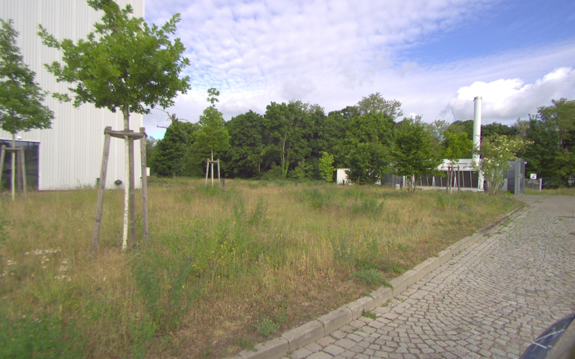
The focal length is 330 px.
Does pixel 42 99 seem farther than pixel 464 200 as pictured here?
No

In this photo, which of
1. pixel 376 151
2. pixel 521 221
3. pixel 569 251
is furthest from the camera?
pixel 376 151

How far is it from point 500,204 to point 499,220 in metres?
5.12

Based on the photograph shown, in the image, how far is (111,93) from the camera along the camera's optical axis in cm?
540

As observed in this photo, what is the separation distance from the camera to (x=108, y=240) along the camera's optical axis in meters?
6.38

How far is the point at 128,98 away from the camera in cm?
557

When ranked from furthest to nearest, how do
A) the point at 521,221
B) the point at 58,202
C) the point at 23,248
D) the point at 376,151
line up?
the point at 376,151
the point at 521,221
the point at 58,202
the point at 23,248

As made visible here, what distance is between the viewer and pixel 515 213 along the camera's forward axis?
14.2 m

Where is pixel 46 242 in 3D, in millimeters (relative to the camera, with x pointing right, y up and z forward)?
(-3927, -981, 5237)

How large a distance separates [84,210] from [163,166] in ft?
173

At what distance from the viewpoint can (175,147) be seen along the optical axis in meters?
59.5

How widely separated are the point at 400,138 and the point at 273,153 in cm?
6207

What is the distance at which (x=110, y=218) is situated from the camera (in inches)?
335

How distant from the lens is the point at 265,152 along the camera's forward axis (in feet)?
249

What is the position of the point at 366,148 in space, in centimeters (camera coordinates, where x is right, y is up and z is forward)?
(888, 338, 3719)

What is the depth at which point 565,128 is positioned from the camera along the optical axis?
176ft

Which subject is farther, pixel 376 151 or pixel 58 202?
pixel 376 151

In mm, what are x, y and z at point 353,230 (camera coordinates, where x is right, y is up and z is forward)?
(1627, -1212, 8148)

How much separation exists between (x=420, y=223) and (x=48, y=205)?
11338 mm

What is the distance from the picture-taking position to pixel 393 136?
18.6m

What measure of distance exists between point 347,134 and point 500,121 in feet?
96.7

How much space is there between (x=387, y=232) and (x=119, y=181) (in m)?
20.2

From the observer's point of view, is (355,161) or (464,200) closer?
(464,200)
